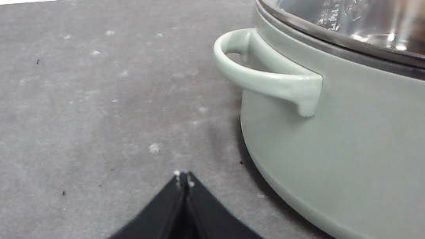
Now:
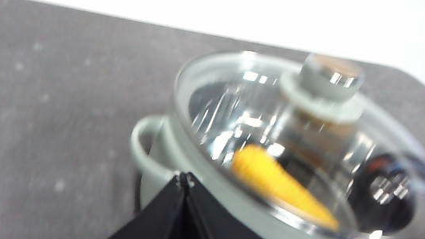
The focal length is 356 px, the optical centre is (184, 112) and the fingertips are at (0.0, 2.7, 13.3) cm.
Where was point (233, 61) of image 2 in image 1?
out of view
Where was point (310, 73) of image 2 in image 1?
out of view
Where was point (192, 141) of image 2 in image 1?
[296, 27]
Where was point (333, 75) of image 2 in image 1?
out of view
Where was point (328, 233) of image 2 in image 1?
out of view
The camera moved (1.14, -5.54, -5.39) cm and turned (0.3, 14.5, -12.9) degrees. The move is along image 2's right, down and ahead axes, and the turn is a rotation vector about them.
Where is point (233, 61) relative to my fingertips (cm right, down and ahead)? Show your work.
Match in image 1: out of view, so can't triangulate
Depth by eye ≈ 37.6 cm
Right of the camera = (x − centre x) × depth / focal length = (233 − 184) × 37.6 / 356 = 5.2 cm
Down from the camera = (y − centre y) × depth / focal length = (61 − 112) × 37.6 / 356 = -5.4 cm
From the fingertips = (right, down, depth) − fingertips = (5.2, -5.4, 37.6) − (0.0, 2.7, 13.3) = (5.2, -8.1, 24.3) cm
Is that point where the fingertips would close? no
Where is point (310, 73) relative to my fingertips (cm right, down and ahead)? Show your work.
Match in image 1: out of view, so can't triangulate
Depth by eye ≈ 28.3 cm
Right of the camera = (x − centre x) × depth / focal length = (310 − 184) × 28.3 / 356 = 10.0 cm
Down from the camera = (y − centre y) × depth / focal length = (73 − 112) × 28.3 / 356 = -3.1 cm
From the fingertips = (right, down, depth) − fingertips = (10.0, -3.1, 28.3) − (0.0, 2.7, 13.3) = (10.0, -5.8, 15.0) cm
Is that point where the fingertips would close? no
